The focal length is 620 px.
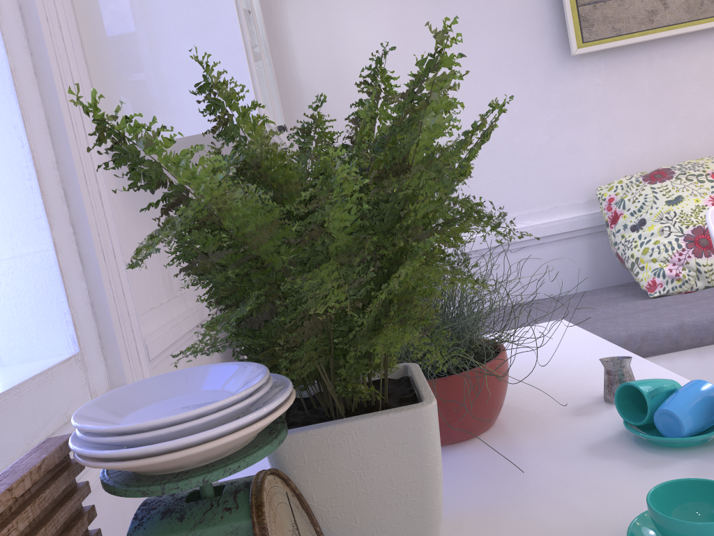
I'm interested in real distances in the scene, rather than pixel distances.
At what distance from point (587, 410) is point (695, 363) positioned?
3.66ft

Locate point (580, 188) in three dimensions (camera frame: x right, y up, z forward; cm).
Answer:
(91, 32, 251)

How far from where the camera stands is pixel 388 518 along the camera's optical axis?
1.86 ft

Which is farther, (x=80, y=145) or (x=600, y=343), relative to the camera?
(x=80, y=145)

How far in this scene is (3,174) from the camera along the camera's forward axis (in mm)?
1220

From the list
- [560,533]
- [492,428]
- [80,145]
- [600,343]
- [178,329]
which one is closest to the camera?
[560,533]

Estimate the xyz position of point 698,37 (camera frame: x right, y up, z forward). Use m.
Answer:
(1.36, 0.92, 2.47)

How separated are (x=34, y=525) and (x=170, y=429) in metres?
0.11

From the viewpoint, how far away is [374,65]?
245 centimetres

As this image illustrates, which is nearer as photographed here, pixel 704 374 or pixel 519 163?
pixel 704 374

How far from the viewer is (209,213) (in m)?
0.49

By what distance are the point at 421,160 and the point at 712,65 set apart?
2549mm

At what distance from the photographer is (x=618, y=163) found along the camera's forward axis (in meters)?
2.50

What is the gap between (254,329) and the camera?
56 centimetres

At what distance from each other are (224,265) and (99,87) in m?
1.21

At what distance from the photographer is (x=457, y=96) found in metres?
2.47

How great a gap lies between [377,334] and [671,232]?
189 cm

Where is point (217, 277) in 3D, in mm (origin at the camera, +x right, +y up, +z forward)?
(-114, -8, 503)

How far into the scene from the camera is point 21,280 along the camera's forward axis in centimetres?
124

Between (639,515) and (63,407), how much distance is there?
0.98 meters

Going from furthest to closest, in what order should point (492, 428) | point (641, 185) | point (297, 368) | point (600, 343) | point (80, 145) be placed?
point (641, 185), point (80, 145), point (600, 343), point (492, 428), point (297, 368)

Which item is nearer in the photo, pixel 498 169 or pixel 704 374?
pixel 704 374

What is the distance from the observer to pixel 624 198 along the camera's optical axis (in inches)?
90.7
